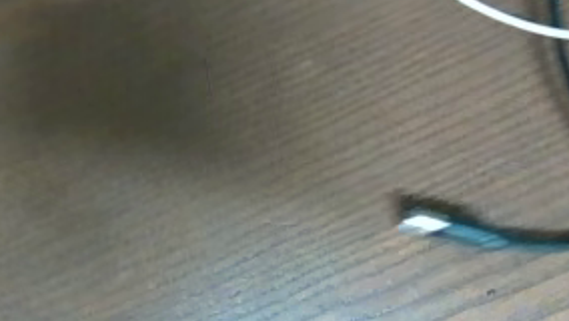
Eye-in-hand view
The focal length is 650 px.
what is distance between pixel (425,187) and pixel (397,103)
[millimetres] 34 millimeters
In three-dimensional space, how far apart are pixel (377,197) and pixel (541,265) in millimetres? 66 millimeters
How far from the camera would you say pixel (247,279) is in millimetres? 240 millimeters
